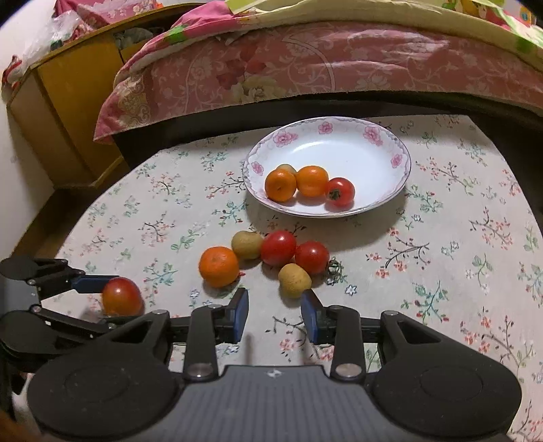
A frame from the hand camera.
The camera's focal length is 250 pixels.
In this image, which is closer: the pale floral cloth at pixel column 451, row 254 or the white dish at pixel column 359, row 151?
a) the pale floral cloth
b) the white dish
a
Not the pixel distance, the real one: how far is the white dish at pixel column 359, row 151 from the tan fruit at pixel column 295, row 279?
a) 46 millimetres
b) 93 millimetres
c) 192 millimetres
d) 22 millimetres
c
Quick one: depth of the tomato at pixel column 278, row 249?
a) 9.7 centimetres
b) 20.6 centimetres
b
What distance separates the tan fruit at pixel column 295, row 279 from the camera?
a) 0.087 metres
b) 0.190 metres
b
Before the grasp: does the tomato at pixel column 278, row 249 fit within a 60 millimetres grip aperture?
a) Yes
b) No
a
